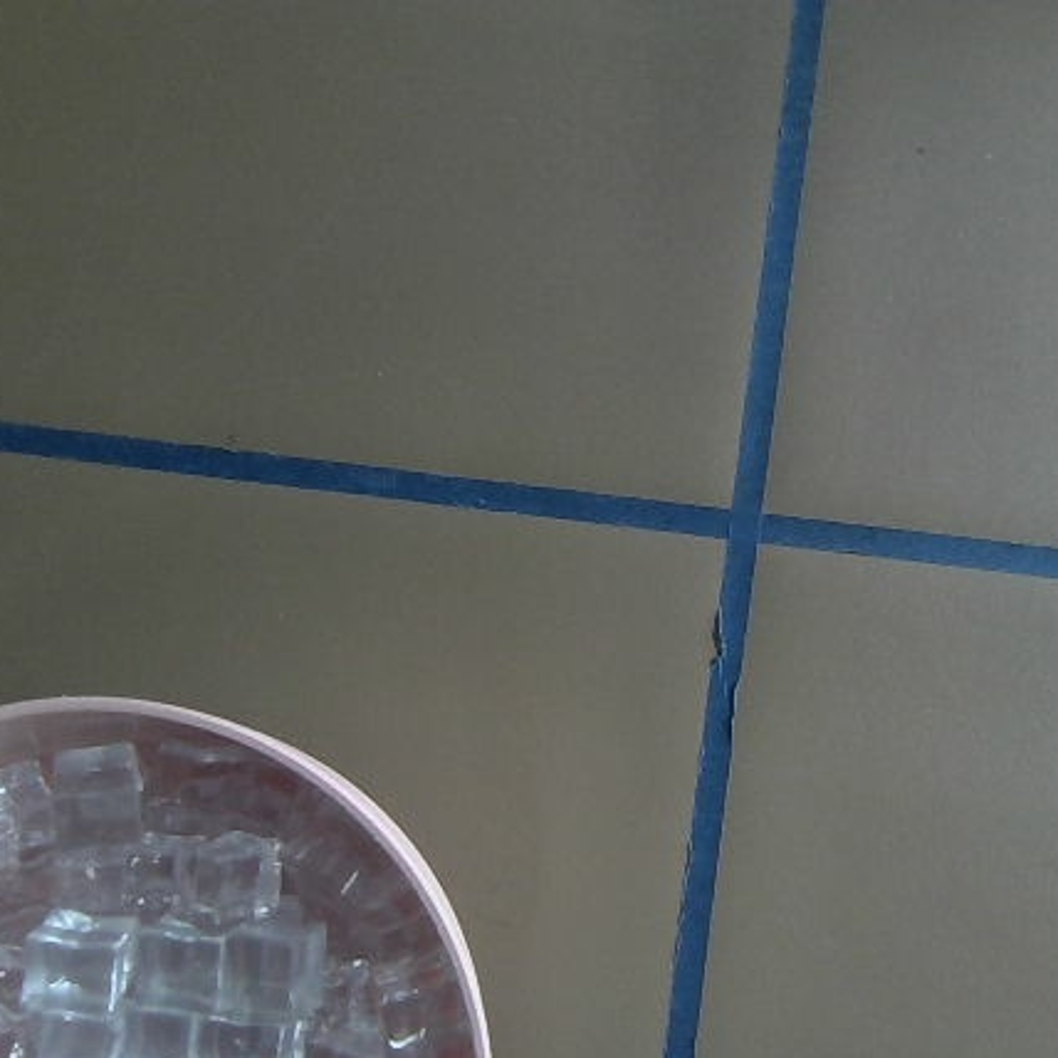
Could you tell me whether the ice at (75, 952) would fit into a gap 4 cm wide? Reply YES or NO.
YES

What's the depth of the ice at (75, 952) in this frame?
It's about 31.6 cm away.

